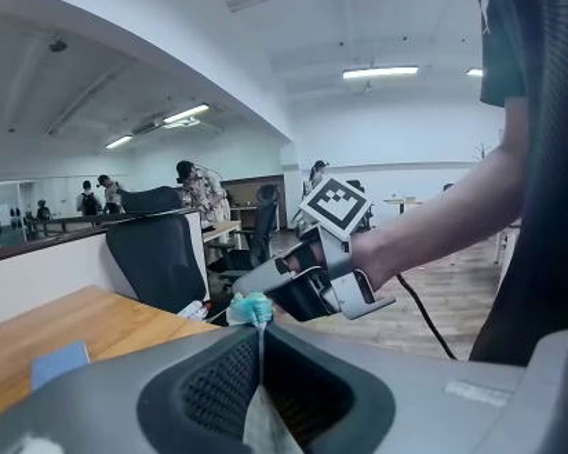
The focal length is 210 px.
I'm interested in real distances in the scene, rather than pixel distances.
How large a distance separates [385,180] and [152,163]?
5.901m

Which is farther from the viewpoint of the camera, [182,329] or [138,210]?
[138,210]

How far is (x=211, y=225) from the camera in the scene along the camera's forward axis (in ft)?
6.904

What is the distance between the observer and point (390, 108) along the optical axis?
11.965ft

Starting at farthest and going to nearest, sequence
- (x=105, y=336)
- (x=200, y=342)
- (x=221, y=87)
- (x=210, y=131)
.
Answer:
(x=210, y=131) → (x=221, y=87) → (x=105, y=336) → (x=200, y=342)

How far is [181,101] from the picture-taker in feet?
12.439

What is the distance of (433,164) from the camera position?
3681 mm

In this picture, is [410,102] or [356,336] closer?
[356,336]

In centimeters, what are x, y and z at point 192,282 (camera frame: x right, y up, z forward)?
(-51.7, -32.0, 109.5)

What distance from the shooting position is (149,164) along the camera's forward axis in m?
5.028

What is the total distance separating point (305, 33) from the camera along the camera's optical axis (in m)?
2.264

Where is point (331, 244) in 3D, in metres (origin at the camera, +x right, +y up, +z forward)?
(0.049, -0.018, 0.213)

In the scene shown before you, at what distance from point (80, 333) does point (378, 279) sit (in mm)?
707

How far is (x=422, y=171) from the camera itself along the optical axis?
12.360 feet

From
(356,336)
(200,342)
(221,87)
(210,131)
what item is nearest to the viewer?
(200,342)

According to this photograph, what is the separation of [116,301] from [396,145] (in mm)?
4679

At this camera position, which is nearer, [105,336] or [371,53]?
[105,336]

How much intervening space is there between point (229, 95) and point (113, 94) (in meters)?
3.071

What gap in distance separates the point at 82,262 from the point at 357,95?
4.834 m

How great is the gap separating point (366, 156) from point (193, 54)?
358.6 centimetres

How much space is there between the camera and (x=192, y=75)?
57.37 inches

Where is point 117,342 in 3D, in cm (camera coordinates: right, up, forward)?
(-39.9, -29.2, 38.1)

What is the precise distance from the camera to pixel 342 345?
8.4cm
